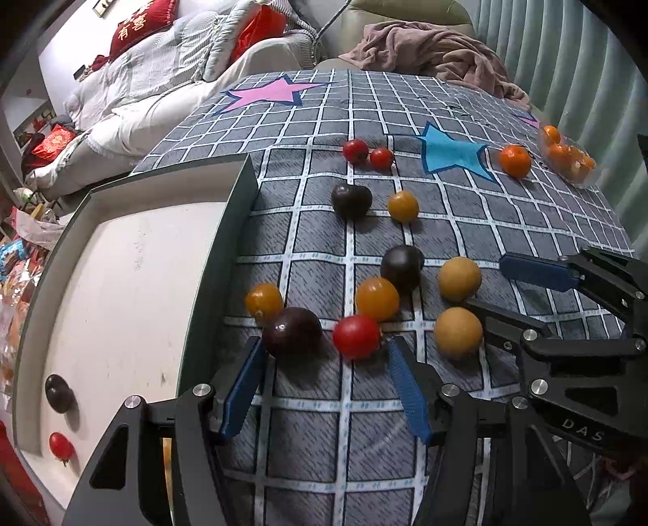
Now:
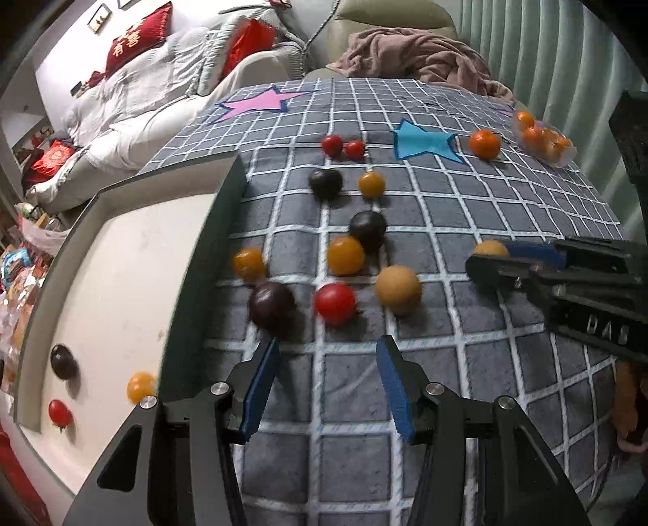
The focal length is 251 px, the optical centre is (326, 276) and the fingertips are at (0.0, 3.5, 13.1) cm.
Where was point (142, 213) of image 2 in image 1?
[140, 218]
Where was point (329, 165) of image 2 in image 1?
[352, 175]
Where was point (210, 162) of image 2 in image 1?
[216, 165]
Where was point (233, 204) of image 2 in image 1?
[241, 217]
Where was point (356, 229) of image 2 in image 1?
[390, 267]
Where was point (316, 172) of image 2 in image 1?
[342, 188]
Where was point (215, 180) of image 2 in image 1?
[222, 186]
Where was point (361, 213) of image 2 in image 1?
[396, 248]
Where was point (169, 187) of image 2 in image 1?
[169, 190]
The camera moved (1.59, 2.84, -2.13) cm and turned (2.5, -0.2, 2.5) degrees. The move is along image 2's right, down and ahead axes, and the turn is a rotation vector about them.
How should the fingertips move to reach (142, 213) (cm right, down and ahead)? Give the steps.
In image 1: (140, 218)
Lens distortion: too large to triangulate
Estimated depth ≈ 20.1 cm
Right of the camera ≈ -18.9 cm
Down from the camera ≈ -6.6 cm
From the fingertips = (right, down, depth) − fingertips = (-18.9, -6.6, 20.1) − (0.0, 3.5, 13.1) = (-18.9, -10.1, 7.0) cm
Between the fingers? no
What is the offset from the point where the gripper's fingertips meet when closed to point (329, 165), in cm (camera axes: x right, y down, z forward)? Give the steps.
In image 1: (352, 175)
Lens distortion: too large to triangulate
Estimated depth ≈ 22.0 cm
Right of the camera ≈ 0.3 cm
Down from the camera ≈ -10.5 cm
From the fingertips = (right, down, depth) − fingertips = (0.3, -10.5, 22.0) − (0.0, 3.5, 13.1) = (0.3, -14.0, 8.9) cm
Between the fingers? no
